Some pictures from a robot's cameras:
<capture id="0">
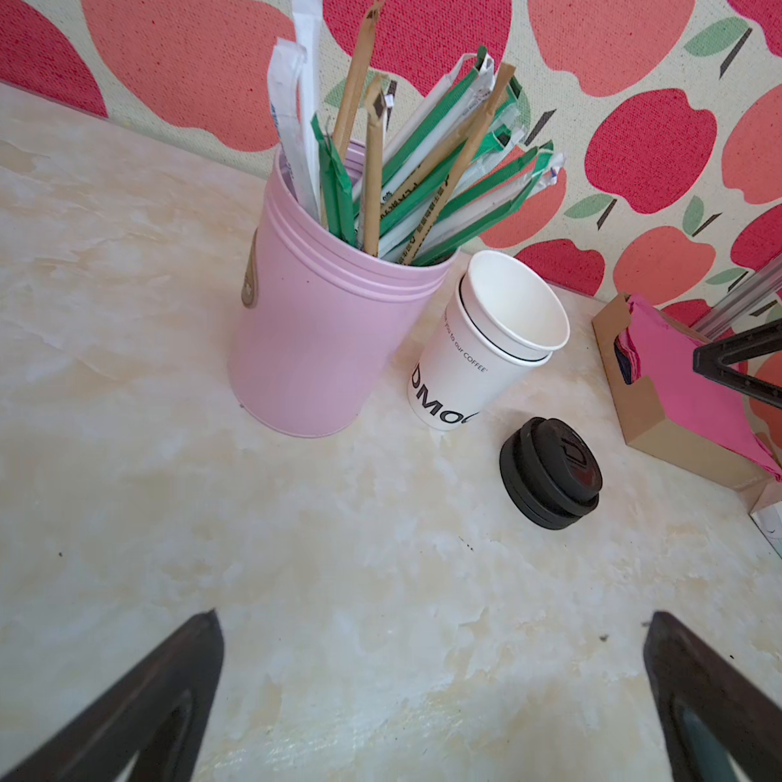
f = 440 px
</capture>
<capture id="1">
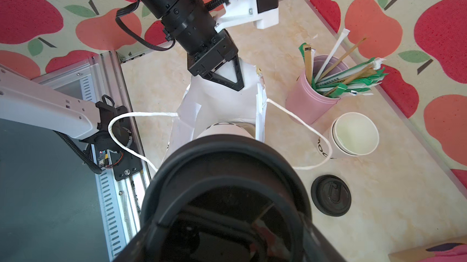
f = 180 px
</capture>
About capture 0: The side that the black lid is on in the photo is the right.
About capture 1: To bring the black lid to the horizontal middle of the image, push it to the left.
